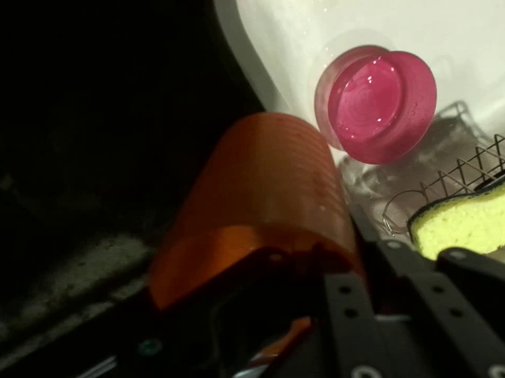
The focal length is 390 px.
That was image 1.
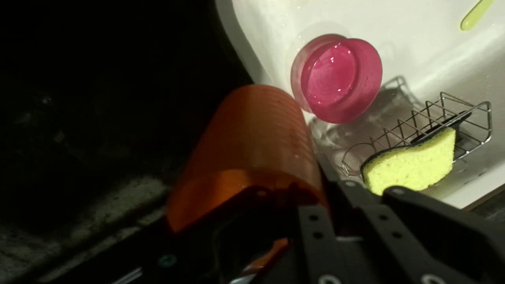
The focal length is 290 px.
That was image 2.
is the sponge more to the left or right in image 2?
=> right
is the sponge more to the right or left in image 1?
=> right
